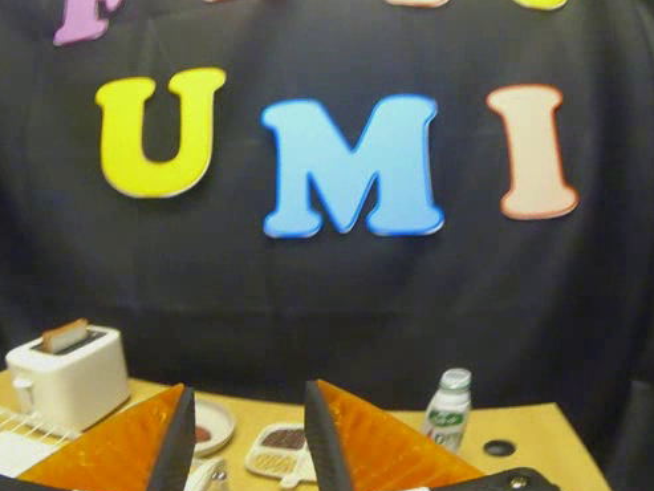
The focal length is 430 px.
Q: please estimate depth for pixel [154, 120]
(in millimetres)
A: about 833 millimetres
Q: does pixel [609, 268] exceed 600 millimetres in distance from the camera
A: yes
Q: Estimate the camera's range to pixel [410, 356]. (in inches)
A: about 34 inches
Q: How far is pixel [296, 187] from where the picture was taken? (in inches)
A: about 33 inches
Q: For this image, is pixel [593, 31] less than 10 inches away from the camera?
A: no
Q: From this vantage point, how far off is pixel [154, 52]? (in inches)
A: about 32 inches
